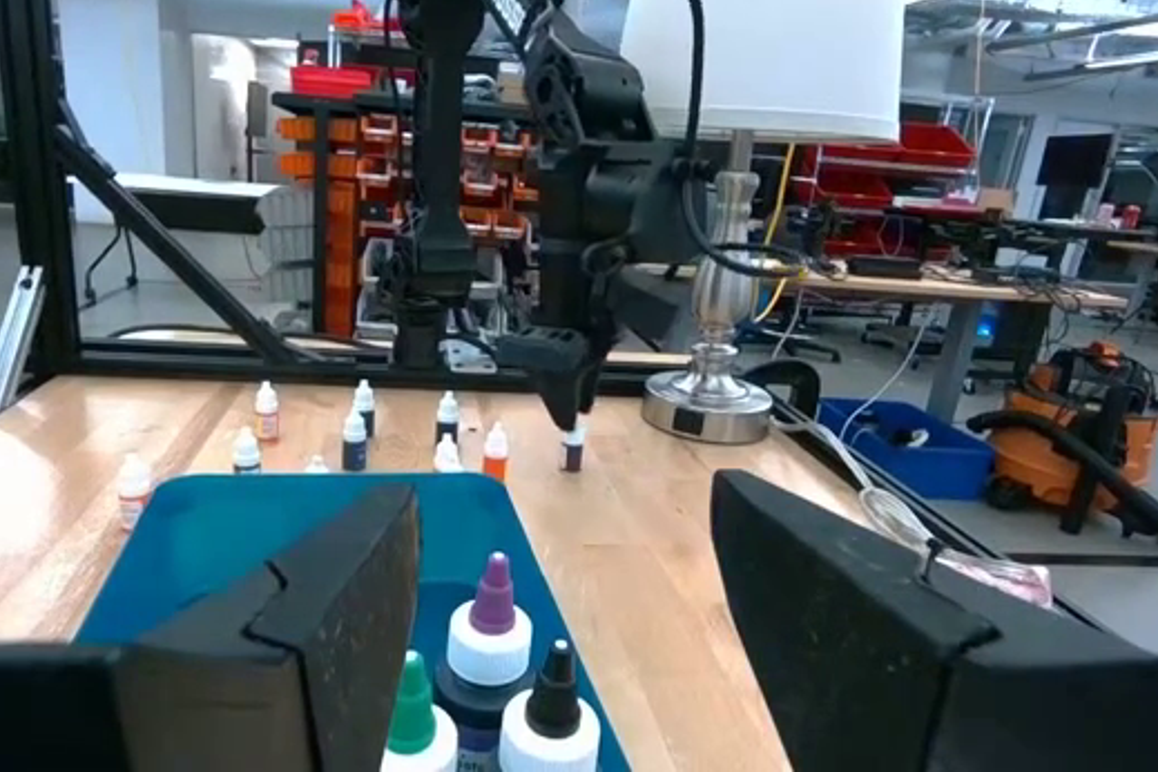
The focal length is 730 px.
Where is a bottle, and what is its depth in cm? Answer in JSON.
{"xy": [547, 724], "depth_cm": 19.7}
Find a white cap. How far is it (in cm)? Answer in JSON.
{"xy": [134, 474], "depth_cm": 45.9}
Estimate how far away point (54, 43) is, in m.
0.655
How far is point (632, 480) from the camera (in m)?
0.593
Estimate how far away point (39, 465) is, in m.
0.539
